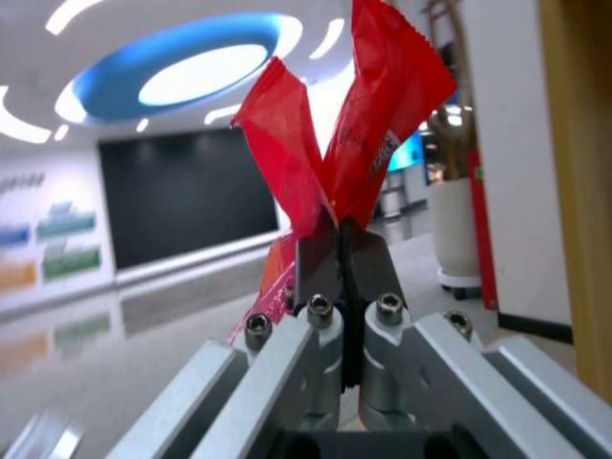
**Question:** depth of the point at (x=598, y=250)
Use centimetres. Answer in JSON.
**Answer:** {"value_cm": 46.1}

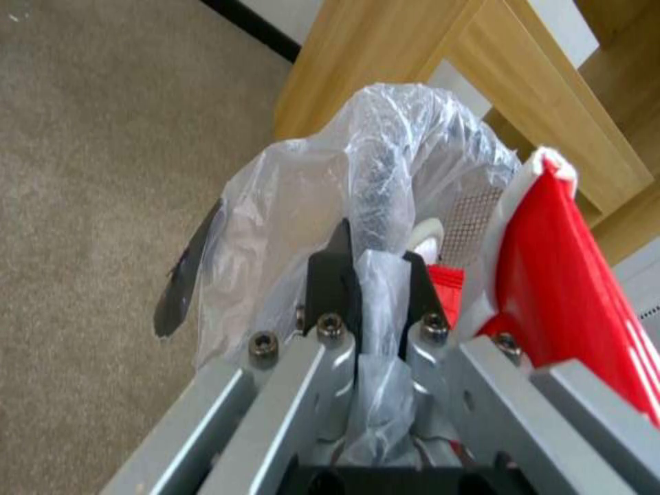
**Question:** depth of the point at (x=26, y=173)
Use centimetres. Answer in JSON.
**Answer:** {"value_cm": 45.4}

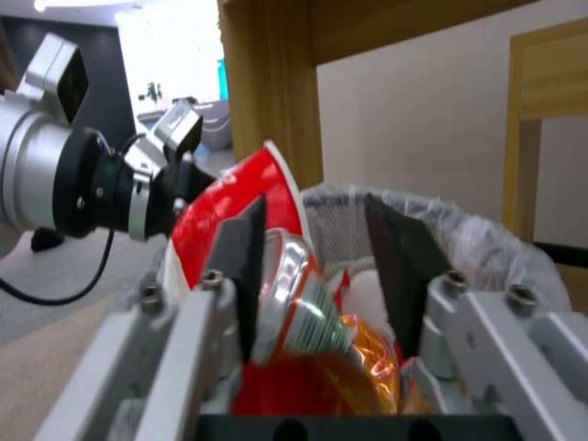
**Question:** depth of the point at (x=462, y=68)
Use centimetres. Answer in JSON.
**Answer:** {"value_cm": 100.0}

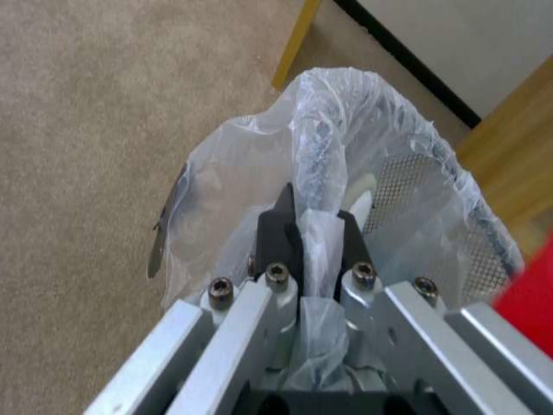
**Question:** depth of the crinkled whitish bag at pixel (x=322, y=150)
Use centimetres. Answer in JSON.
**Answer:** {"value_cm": 11.4}

